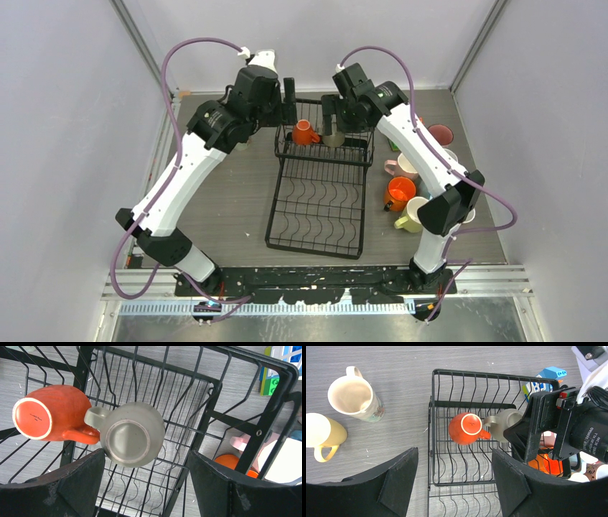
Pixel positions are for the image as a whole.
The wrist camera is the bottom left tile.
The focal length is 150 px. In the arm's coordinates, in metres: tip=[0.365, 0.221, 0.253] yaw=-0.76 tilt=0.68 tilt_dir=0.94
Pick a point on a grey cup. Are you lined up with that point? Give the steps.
Grey cup: pixel (131, 433)
Going straight down, the gripper lands at: (146, 452)
Offset right in the picture ≈ -0.010 m
Offset up in the picture ≈ 0.021 m
Picture right, in the arm's axes = (cos(yaw), sin(yaw)) = (cos(-0.76), sin(-0.76)) = (0.725, -0.689)
Picture up, in the arm's axes = (-sin(yaw), cos(yaw)) = (0.689, 0.725)
Move = offset right · picture right + offset up · picture up = -0.010 · (0.725, -0.689) + 0.021 · (0.689, 0.725) = (0.007, 0.022) m
Target = tip + move = (0.365, 0.221) + (0.007, 0.022) = (0.372, 0.243) m
Distance to move = √(0.007² + 0.022²) = 0.023 m
Lined up (within 0.02 m)? 0.023 ≥ 0.02, so no
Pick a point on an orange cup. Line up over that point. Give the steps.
Orange cup: pixel (46, 416)
Going straight down, the gripper lands at: (146, 452)
Offset right in the picture ≈ -0.087 m
Offset up in the picture ≈ 0.035 m
Picture right, in the arm's axes = (cos(yaw), sin(yaw)) = (cos(-0.76), sin(-0.76)) = (0.725, -0.689)
Picture up, in the arm's axes = (-sin(yaw), cos(yaw)) = (0.689, 0.725)
Move = offset right · picture right + offset up · picture up = -0.087 · (0.725, -0.689) + 0.035 · (0.689, 0.725) = (-0.039, 0.085) m
Target = tip + move = (0.365, 0.221) + (-0.039, 0.085) = (0.326, 0.306) m
Distance to move = √((-0.039)² + 0.085²) = 0.094 m
Lined up already (within 0.02 m)? 0.094 ≥ 0.02, so no
